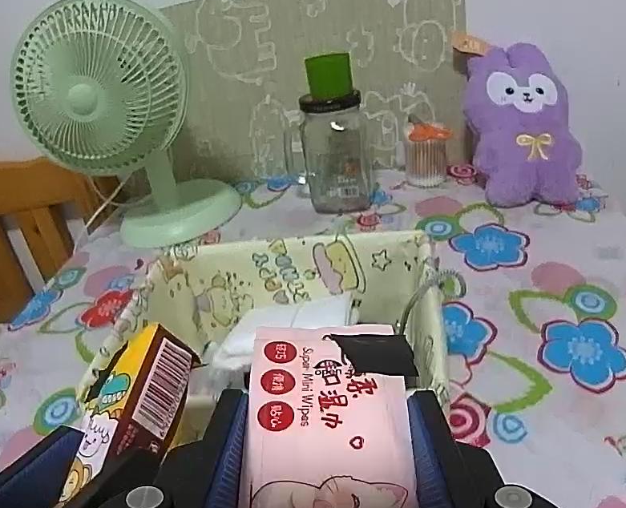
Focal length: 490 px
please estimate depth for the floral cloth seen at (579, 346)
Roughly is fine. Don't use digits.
Thirty-four centimetres
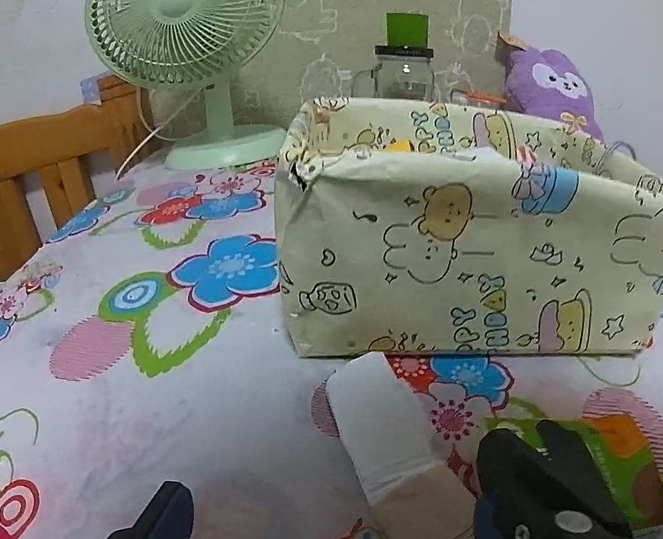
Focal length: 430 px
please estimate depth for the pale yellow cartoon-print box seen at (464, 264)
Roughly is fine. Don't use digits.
Seventeen centimetres
